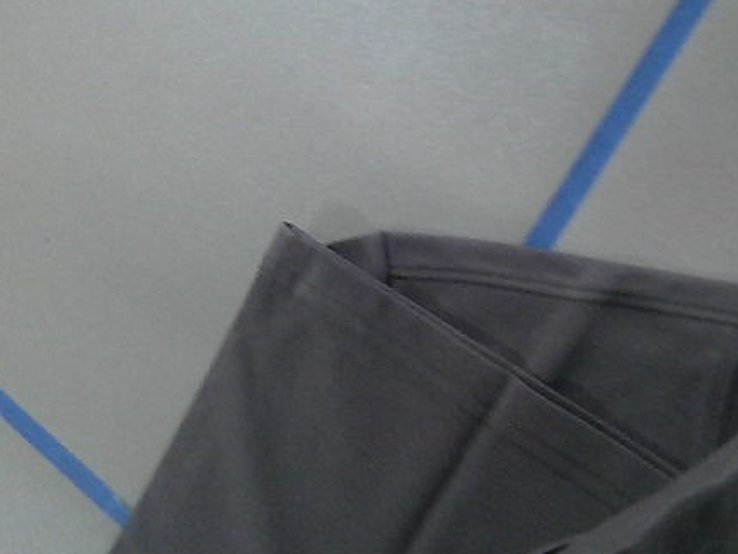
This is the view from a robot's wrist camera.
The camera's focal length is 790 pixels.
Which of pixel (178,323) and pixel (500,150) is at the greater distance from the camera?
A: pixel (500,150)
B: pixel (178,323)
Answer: B: pixel (178,323)
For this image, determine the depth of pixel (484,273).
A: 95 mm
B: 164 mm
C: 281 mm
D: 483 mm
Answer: C: 281 mm
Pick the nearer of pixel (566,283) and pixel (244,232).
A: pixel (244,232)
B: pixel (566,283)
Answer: B: pixel (566,283)
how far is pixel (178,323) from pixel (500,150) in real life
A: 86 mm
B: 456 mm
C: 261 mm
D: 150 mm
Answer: D: 150 mm
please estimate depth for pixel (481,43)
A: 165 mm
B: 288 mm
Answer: B: 288 mm
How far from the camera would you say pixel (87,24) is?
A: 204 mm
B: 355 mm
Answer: B: 355 mm
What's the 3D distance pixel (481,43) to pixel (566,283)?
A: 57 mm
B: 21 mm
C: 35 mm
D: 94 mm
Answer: D: 94 mm
